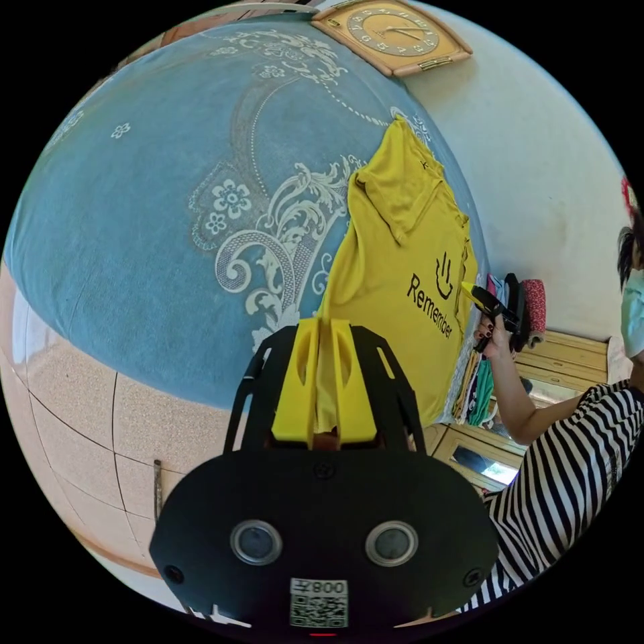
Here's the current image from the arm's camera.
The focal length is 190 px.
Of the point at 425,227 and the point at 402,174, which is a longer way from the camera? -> point at 425,227
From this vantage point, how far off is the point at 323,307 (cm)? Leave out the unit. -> 20.5
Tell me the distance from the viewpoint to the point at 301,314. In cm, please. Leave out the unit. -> 20.1
